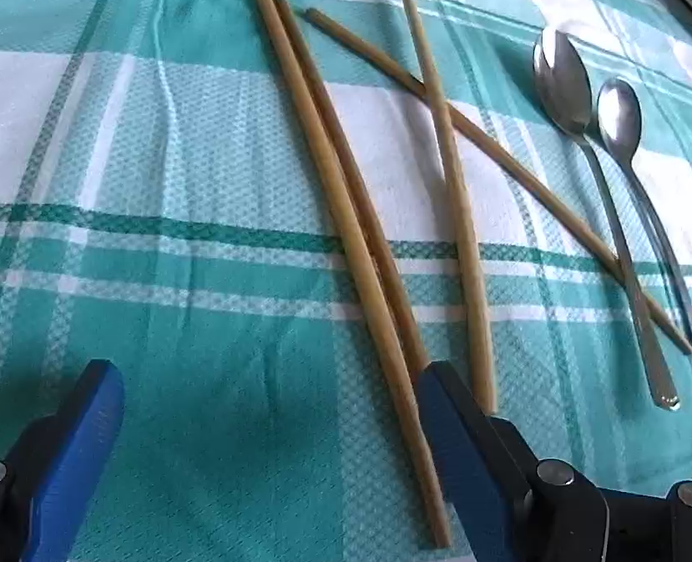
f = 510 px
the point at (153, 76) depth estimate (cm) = 17.4
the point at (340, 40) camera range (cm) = 21.7
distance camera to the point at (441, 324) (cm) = 15.9
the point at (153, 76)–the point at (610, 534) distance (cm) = 19.8
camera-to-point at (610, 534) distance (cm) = 7.3
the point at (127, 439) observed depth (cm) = 11.5
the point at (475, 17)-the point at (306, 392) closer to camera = point at (306, 392)
